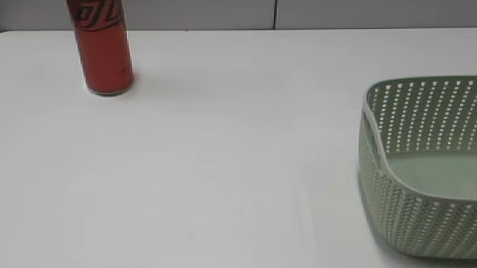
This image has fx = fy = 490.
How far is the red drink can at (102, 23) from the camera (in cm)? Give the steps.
Real size ≈ 5.1 cm
Edge pixels: (74, 29), (124, 20)
Size in the image = √((124 - 74)² + (29 - 20)²) = 51 px
Distance = focal length × real size / size in the image = 490 × 5.1 / 51 = 49.0 cm
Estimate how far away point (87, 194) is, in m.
0.46
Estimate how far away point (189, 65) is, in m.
0.61
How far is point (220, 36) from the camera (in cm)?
66.2
